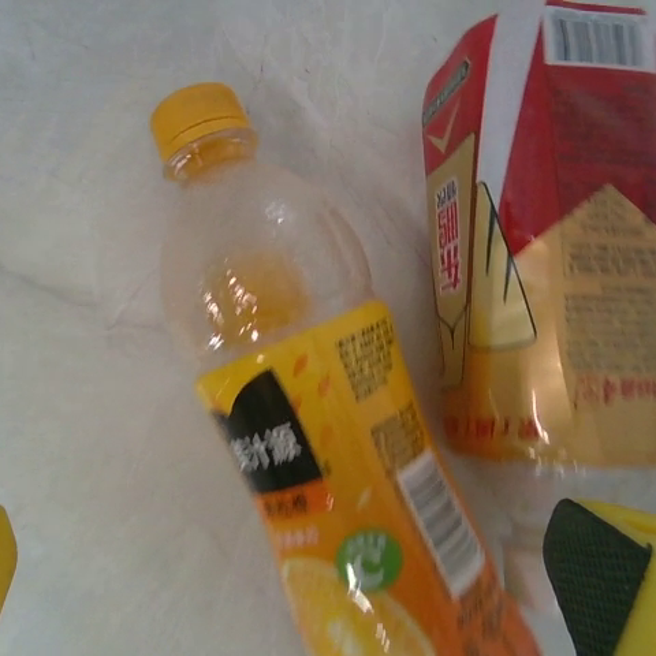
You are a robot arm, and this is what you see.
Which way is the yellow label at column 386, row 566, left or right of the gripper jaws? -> That's right.
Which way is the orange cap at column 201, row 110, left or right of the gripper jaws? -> That's left.
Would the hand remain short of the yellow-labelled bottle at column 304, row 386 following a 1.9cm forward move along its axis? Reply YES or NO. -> YES
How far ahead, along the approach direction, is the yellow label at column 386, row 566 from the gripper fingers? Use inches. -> Approximately 1in.
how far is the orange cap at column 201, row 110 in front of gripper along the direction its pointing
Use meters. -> Around 0.10m to go.
